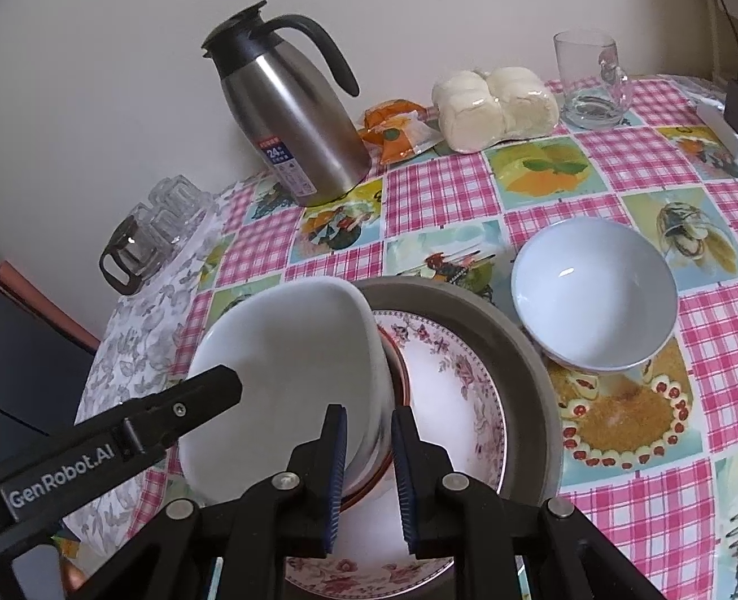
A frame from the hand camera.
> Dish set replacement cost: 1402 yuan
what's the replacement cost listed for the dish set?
The dish set replacement cost is listed as 1402 yuan.
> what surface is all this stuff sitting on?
It's on a table covered with a patchwork-style cloth of pink checks and food pictures.
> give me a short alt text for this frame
A black gripper holds a white bowl over a metal basin on a table with a jug, a glass mug and another bowl.
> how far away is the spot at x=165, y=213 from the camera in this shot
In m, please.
0.518
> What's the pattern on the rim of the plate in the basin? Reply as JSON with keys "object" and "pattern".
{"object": "plate", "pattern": "pink floral"}
